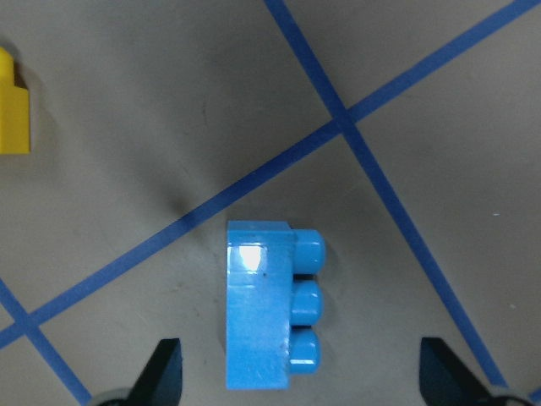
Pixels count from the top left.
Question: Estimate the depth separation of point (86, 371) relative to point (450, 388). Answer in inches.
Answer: Point (86, 371) is 5.3 inches farther back.

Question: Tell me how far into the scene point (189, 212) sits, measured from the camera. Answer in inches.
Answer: Looks like 9.6 inches.

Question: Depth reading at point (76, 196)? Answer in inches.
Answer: 9.4 inches from the camera.

